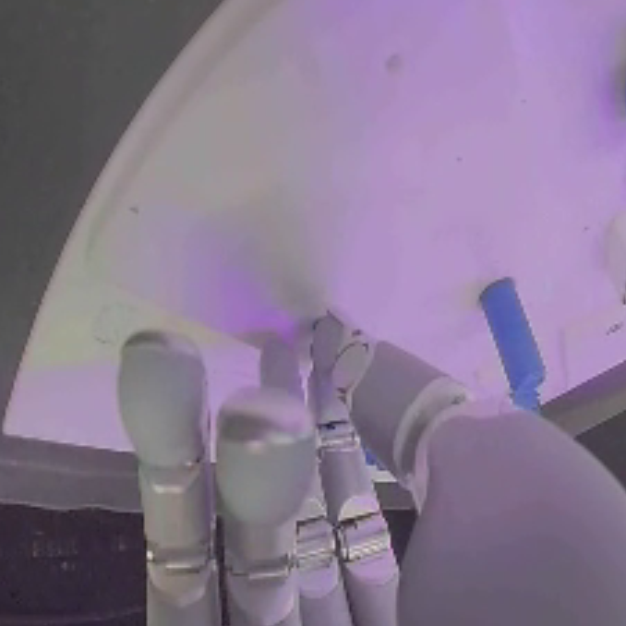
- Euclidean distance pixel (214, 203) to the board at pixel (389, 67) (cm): 5
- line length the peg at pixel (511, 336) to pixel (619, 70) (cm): 9
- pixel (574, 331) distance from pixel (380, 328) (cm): 16
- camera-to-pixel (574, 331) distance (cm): 21
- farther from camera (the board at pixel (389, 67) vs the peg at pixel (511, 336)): peg
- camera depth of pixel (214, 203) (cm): 10
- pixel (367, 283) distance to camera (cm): 14
